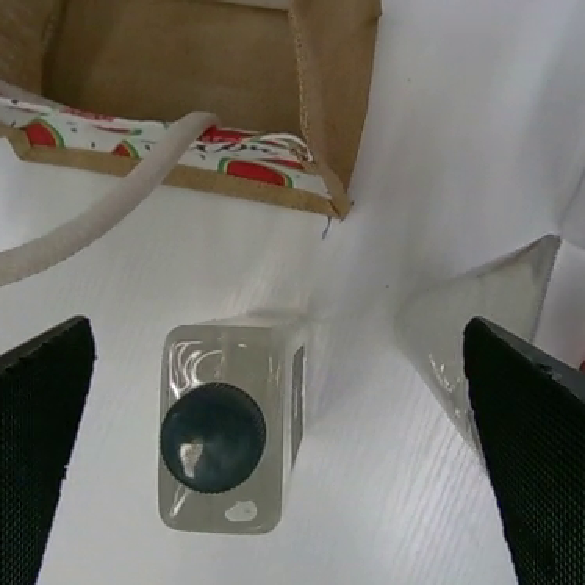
> distance from fingertips to the dark cap near column 226, row 430?
67 millimeters
